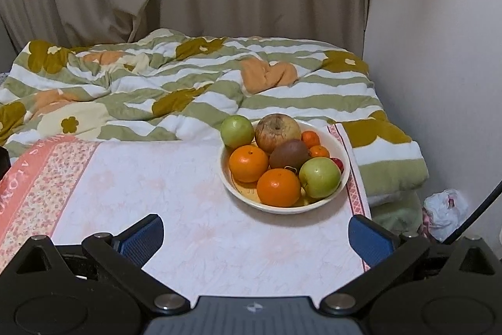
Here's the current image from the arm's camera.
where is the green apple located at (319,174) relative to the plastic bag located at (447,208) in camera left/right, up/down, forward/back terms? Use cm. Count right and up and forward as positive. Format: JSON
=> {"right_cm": -47.5, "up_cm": 13.6, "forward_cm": -32.2}
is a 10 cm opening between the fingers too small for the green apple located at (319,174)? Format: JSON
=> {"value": false}
